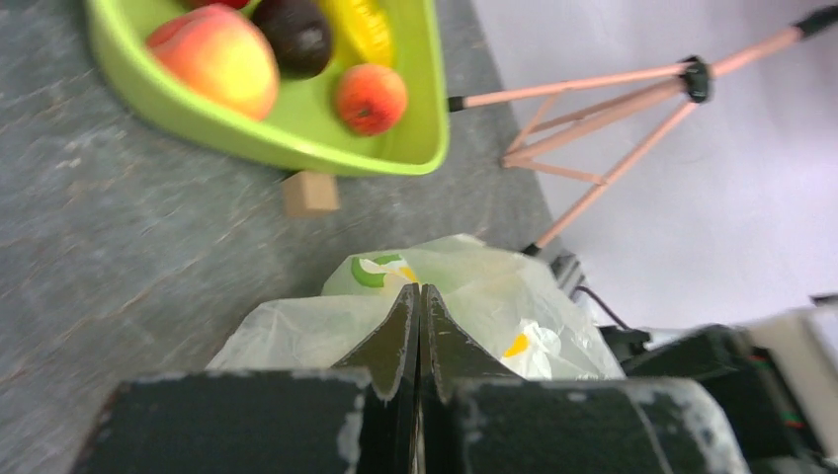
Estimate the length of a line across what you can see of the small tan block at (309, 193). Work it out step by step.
Real size ≈ 4.2 cm
Edge pixels: (283, 196), (337, 190)
Size in the image = √((337 − 283)² + (196 − 190)²) = 54 px
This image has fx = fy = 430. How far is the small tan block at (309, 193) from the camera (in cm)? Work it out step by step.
Distance = focal length × real size / size in the image = 430 × 4.2 / 54 = 33.4 cm
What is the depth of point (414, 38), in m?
0.426
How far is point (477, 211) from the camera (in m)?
0.570
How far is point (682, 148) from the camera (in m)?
0.665
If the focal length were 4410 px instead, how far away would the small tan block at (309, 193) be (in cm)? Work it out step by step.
Distance = focal length × real size / size in the image = 4410 × 4.2 / 54 = 343.0 cm
